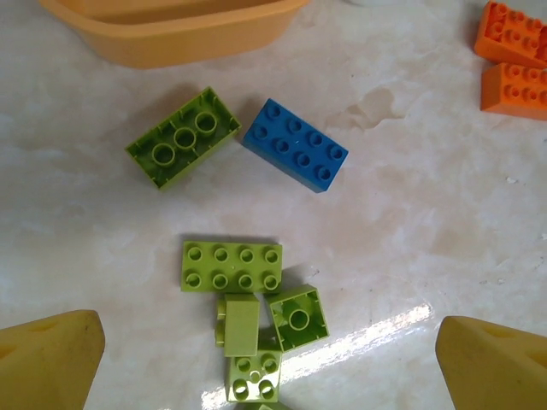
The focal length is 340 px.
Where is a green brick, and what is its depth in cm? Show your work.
Position in the image: (175, 145)
Endpoints: (144, 170), (227, 108)
Size in pixels = sqrt((227 - 144)^2 + (170 - 108)^2) = 104 px
Physical size ≈ 6.3 cm
Depth = focal length * physical size / size in pixels = 340 * 6.3 / 104 = 20.6 cm
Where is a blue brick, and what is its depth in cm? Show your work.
Position in the image: (282, 138)
Endpoints: (255, 120), (336, 174)
Size in pixels = sqrt((336 - 255)^2 + (174 - 120)^2) = 97 px
Physical size ≈ 6.2 cm
Depth = focal length * physical size / size in pixels = 340 * 6.2 / 97 = 21.7 cm
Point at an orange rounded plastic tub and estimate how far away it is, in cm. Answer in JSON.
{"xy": [135, 33], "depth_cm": 15.5}
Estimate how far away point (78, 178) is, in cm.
20.8
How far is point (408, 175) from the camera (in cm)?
25.1
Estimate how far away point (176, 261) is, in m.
0.216
